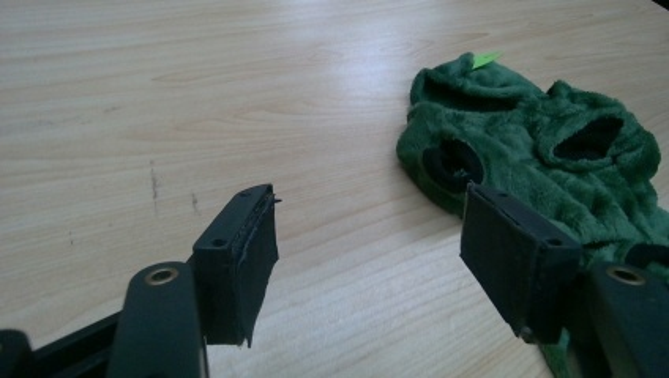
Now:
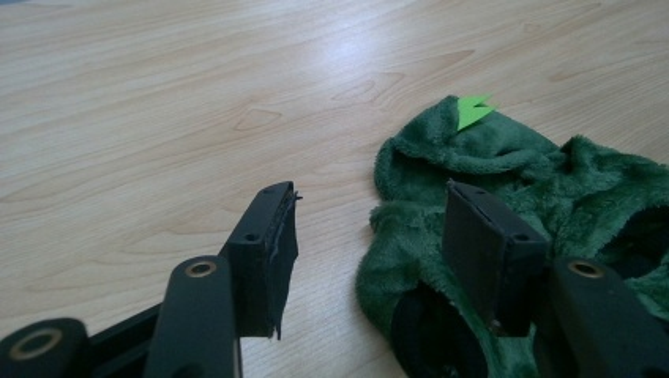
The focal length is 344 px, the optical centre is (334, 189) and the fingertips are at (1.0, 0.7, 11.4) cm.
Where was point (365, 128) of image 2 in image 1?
[402, 70]
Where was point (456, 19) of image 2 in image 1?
[476, 12]
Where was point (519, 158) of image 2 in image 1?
[515, 90]
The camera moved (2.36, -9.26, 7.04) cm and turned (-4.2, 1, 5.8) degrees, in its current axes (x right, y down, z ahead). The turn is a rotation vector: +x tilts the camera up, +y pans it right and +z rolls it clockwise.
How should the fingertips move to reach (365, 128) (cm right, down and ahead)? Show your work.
Match in image 1: (402, 70)
Lens distortion: small
With the camera's turn undone = (402, 70) rotated by (4.2, -1, -5.8) degrees = (384, 35)
Disparity in y = 35 - 128 = -93 px
Pixels from centre = 35 - 189 = -154 px
Depth = (focal length * move down - pixels from centre * move ahead) / disparity = (344 * (-9.26) - (-154) * 7.04) / (-93) = (-3185.44 - (-1084.16)) / (-93) = -2101.28 / (-93) = 22.6 cm
Right of the camera = (x - centre x) * depth / focal length = (365 - 334) * 22.6 / 344 = 2.0 cm
Down from the camera = (y - centre y) * depth / focal length = (128 - 189) * 22.6 / 344 = -4.0 cm
From the fingertips = (right, down, depth) - fingertips = (2.0, -4.0, 22.6) - (1.0, 0.7, 11.4) = (1.0, -4.7, 11.2) cm
Would the fingertips close on that exact spot? no
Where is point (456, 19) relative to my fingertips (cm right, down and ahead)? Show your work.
Match in image 1: (476, 12)
Lens distortion: small
With the camera's turn undone = (476, 12) rotated by (4.2, -1, -5.8) degrees = (454, -34)
Disparity in y = -34 - 19 = -53 px
Pixels from centre = -34 - 189 = -223 px
Depth = (focal length * move down - pixels from centre * move ahead) / disparity = (344 * (-9.26) - (-223) * 7.04) / (-53) = (-3185.44 - (-1569.92)) / (-53) = -1615.52 / (-53) = 30.5 cm
Right of the camera ≈ 11.0 cm
Down from the camera ≈ -15.2 cm
From the fingertips = (right, down, depth) - fingertips = (11.0, -15.2, 30.5) - (1.0, 0.7, 11.4) = (10.0, -15.9, 19.1) cm
Would the fingertips close on that exact spot? no
